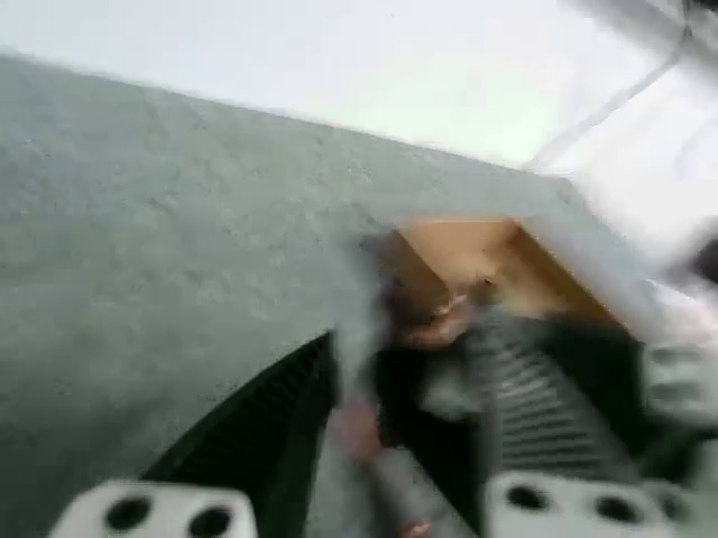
> What distance separates the point at (123, 198) from the camera?
[a] 11.2 inches [b] 7.2 inches
[a] 11.2 inches
> Determine the additional camera distance of the point at (451, 62) over the point at (183, 249).
[a] 10.8 inches [b] 23.7 inches
[a] 10.8 inches
> what is distance of the point at (346, 38) to the camera
[a] 39.9 inches [b] 8.8 inches [c] 18.8 inches
[c] 18.8 inches
> The point at (111, 521) and the point at (117, 58): which of them is farther from the lens?
[a] the point at (111, 521) [b] the point at (117, 58)
[b] the point at (117, 58)
> please estimate depth for the point at (331, 53)
[a] 18.9 inches [b] 40.3 inches
[a] 18.9 inches
> I'm wondering how far the point at (111, 521) is from the point at (117, 58).
[a] 11.2 inches [b] 15.9 inches
[b] 15.9 inches
> What distance separates the point at (331, 53) from the point at (346, 38)?
0.7 inches
